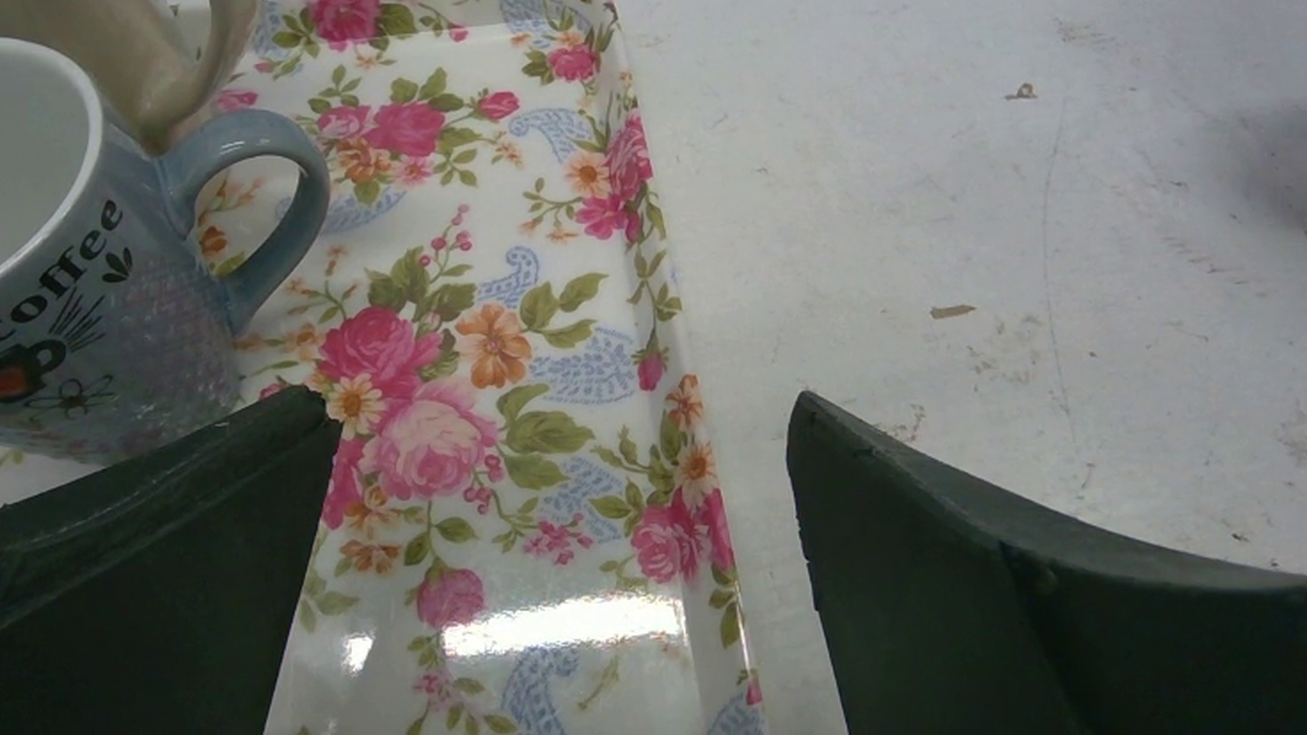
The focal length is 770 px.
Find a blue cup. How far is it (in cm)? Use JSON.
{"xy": [36, 318], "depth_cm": 12.9}
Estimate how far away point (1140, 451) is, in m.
0.195
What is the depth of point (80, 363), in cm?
14.3
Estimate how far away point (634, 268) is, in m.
0.219
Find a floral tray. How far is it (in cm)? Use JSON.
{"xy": [522, 592], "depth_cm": 18.1}
